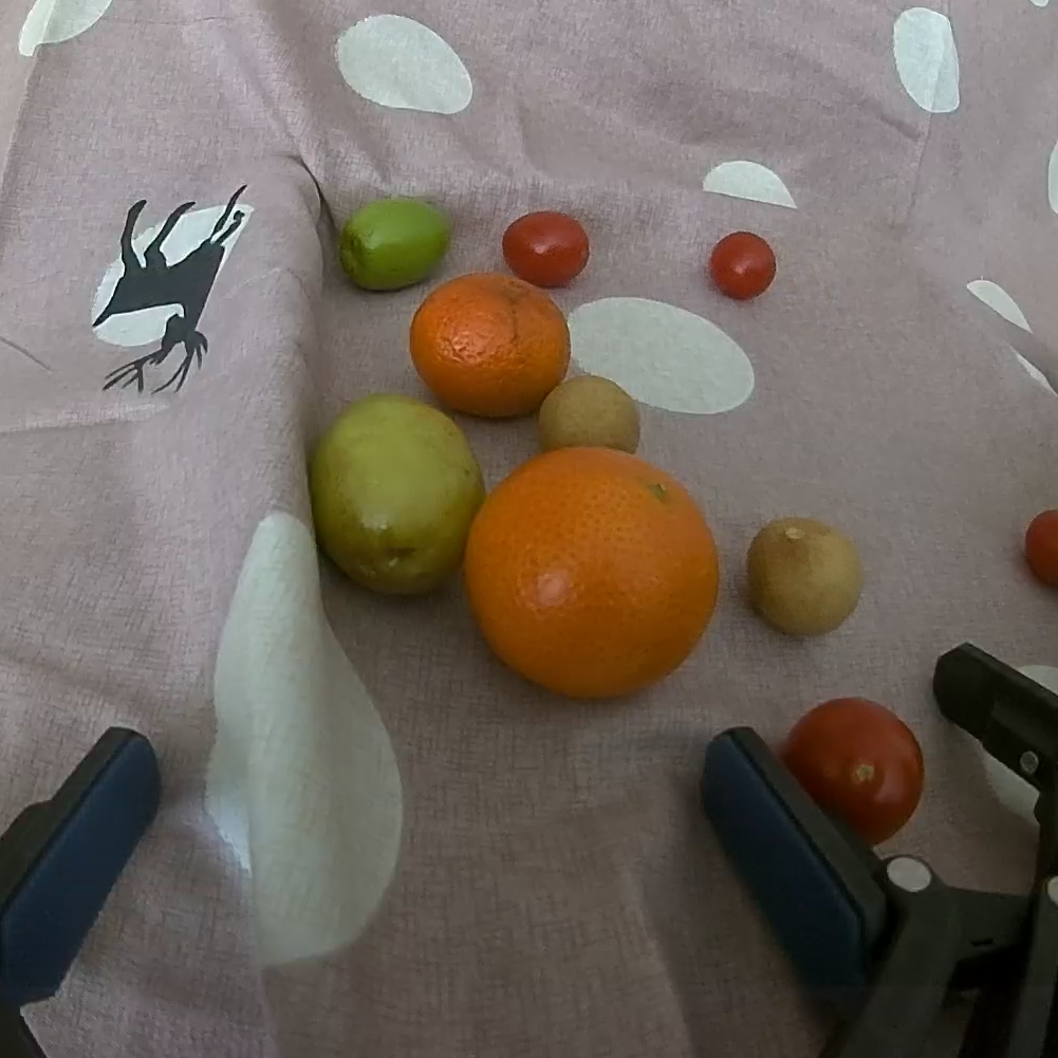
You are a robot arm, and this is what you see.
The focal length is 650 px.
Query: Could you figure out which of the smaller orange @ (490, 342) and the green fruit @ (395, 511) is farther away?
Result: The smaller orange, I'd say.
Query: How about the smaller orange @ (490, 342), does it exceed 3 in across?
Result: no
Query: Which would the camera see as farther away: the tomato @ (854, 768) or the lime-green fruit @ (395, 241)?
Result: The lime-green fruit lies farther out.
Query: Quick check: the big orange @ (592, 572) wider than 4 in?
Result: no
Query: How far into the scene is the big orange @ (592, 572), counting from the camera? Give it in inches. No need to be exact.
Result: Depth: 4 in.
